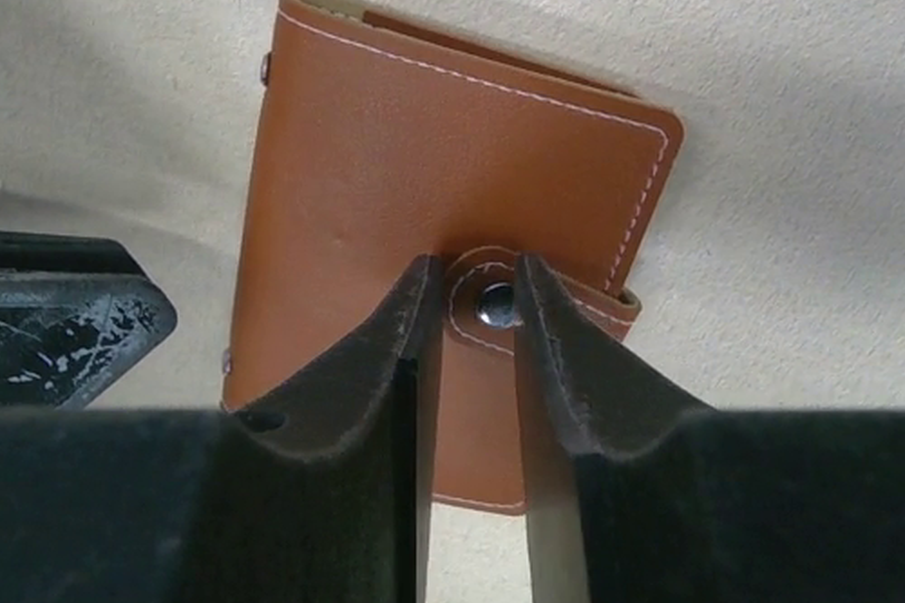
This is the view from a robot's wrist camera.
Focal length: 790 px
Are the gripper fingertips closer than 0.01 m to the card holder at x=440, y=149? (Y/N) N
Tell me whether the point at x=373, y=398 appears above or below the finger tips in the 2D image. In the 2D image, the point at x=373, y=398 is below the finger tips.
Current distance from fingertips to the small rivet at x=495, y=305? 1.1 cm away.
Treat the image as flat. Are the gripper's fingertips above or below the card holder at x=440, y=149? In the image, the gripper's fingertips are below the card holder at x=440, y=149.
